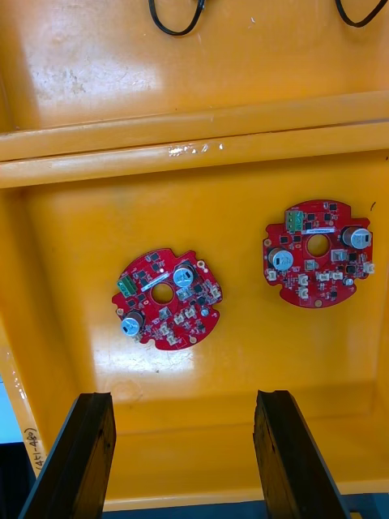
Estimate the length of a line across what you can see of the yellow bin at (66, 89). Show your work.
Real size ≈ 38.4 cm
Edges: (194, 31), (194, 503)
Apparent size = 503 − 31 = 472 px
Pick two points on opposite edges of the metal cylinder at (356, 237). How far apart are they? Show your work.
Real size ≈ 1.6 cm
Edges: (356, 227), (356, 248)
Apparent size = 248 − 227 = 21 px
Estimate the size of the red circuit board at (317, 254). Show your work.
Real size ≈ 8.9 cm
Edges: (263, 254), (371, 254)
Apparent size = 371 − 263 = 108 px
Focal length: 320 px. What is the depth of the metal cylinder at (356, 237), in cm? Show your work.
Depth = focal length × real size / apparent size = 320 × 1.6 / 21 = 24.4 cm
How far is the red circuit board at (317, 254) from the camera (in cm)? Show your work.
Depth = focal length × real size / apparent size = 320 × 8.9 / 108 = 26.4 cm
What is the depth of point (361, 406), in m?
0.328
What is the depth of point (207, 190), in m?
0.255
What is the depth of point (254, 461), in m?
0.299
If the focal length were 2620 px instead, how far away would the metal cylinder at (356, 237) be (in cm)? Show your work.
Depth = focal length × real size / apparent size = 2620 × 1.6 / 21 = 199.6 cm
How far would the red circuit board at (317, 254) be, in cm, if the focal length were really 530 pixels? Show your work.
Depth = focal length × real size / apparent size = 530 × 8.9 / 108 = 43.7 cm
